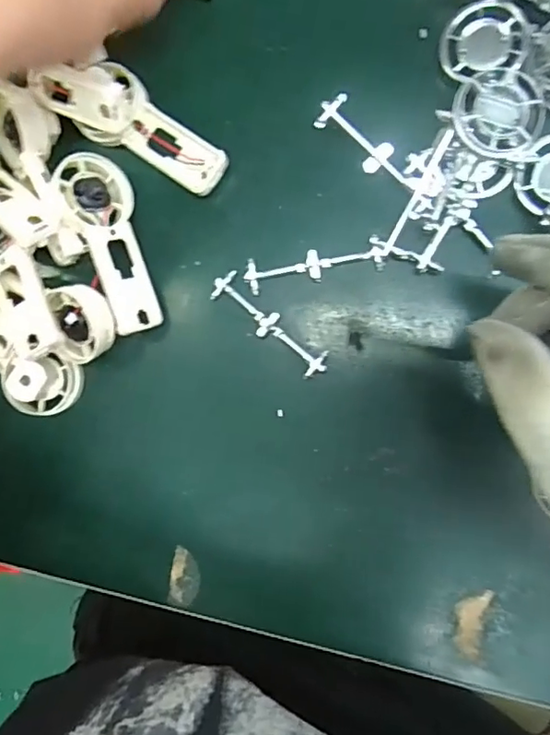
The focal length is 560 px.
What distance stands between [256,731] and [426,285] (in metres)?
0.217

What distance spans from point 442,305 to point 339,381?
0.206 feet

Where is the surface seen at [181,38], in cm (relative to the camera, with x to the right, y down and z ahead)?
(-5.0, -17.3, 29.6)

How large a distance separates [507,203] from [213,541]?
0.732 ft

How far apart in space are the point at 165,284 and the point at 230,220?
1.91 inches

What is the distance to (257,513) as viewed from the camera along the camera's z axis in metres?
0.290

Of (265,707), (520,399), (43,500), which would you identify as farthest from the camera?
(43,500)

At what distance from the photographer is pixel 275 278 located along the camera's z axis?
0.288 meters

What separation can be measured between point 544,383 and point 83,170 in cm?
23.8

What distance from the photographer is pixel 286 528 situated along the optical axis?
287mm

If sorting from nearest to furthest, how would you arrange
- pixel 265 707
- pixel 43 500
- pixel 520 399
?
pixel 520 399 → pixel 265 707 → pixel 43 500

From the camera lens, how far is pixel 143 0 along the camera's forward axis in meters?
0.253

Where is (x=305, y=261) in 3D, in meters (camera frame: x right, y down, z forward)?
(0.015, -0.054, 0.286)

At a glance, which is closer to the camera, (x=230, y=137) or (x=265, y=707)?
(x=265, y=707)

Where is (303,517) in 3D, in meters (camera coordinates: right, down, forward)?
(0.015, 0.076, 0.286)

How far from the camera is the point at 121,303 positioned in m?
0.283

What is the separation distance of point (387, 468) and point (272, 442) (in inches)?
2.34

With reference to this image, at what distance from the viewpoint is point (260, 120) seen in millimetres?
298

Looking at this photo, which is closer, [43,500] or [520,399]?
[520,399]

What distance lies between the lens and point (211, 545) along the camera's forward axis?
0.968 ft

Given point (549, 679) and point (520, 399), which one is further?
point (549, 679)

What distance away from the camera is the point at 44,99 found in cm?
28.8

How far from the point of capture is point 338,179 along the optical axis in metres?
0.289
